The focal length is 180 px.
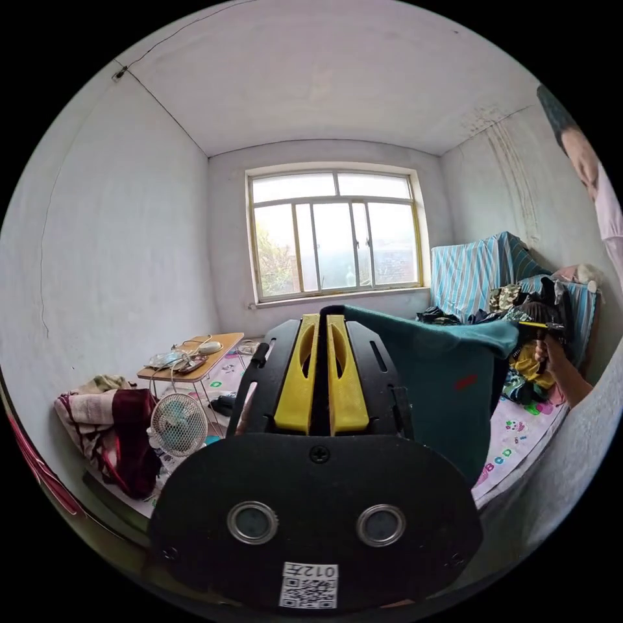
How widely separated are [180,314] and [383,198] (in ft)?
9.973

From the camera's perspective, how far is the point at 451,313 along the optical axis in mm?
1832

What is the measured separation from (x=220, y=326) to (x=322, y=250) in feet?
5.894

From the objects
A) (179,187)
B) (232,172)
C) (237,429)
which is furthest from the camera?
(232,172)

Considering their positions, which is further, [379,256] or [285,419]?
[379,256]

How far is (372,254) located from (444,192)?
1.681 meters

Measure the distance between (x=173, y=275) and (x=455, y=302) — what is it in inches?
123.16

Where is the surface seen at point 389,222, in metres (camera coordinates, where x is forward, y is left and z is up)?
(2.335, -1.078, 1.378)

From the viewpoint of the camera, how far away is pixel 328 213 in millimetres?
2269

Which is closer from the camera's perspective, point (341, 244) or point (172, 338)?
point (172, 338)

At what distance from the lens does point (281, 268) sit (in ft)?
7.911

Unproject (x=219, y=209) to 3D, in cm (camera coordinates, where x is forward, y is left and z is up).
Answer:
(202.8, 129.6, 145.6)

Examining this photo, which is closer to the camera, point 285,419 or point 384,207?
point 285,419

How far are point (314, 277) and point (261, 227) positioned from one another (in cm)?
101.0

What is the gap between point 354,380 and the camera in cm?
7.7

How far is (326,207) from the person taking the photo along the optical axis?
2.246m

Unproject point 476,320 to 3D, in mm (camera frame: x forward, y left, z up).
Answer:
(1191, -1365, -35)

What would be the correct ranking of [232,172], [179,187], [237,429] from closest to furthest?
[237,429]
[179,187]
[232,172]

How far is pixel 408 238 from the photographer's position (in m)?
2.405

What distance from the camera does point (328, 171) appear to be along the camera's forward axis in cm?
209.1

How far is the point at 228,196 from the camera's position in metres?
1.993

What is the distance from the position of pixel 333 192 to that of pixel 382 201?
2.376 ft

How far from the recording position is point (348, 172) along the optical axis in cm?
210.6
